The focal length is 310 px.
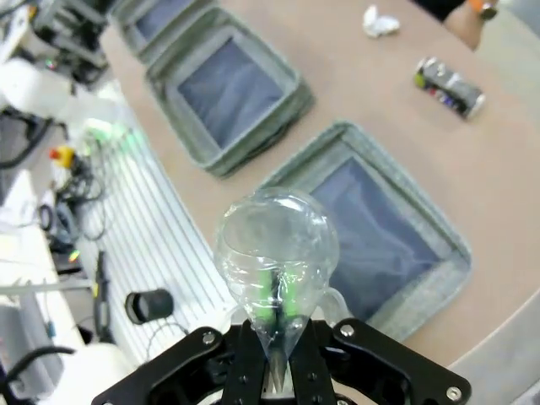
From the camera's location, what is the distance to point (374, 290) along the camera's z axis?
43.5 centimetres

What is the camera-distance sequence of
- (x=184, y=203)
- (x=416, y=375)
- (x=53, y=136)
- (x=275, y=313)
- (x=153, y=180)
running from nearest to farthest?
(x=416, y=375) < (x=275, y=313) < (x=184, y=203) < (x=153, y=180) < (x=53, y=136)

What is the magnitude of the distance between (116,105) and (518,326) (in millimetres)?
1686

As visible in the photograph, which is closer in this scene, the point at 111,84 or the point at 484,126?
the point at 484,126

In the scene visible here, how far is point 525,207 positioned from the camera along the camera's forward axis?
14.38 inches

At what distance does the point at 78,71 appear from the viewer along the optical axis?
7.103ft

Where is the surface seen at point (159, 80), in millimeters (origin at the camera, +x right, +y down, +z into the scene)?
(-231, -272, 590)

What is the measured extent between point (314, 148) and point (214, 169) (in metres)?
0.165

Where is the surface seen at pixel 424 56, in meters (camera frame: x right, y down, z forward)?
(0.271, -0.264, 0.443)

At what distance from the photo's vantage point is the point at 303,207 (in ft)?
0.449

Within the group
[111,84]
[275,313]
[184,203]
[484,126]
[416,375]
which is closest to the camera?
[416,375]

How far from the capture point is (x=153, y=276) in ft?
2.485

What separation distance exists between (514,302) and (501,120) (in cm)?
29.4

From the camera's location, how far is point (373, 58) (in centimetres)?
47.5

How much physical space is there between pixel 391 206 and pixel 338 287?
0.147 metres

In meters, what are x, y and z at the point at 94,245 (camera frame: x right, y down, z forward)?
(-0.541, 0.115, 0.853)

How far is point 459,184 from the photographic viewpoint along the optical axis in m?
0.410

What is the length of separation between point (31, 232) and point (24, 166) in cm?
248.0

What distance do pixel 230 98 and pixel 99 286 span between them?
2.195ft

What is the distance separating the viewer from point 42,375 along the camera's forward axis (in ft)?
2.390

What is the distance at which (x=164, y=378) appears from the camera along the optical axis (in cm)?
8.0

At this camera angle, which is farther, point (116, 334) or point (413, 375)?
point (116, 334)

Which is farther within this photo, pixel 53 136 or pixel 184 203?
pixel 53 136
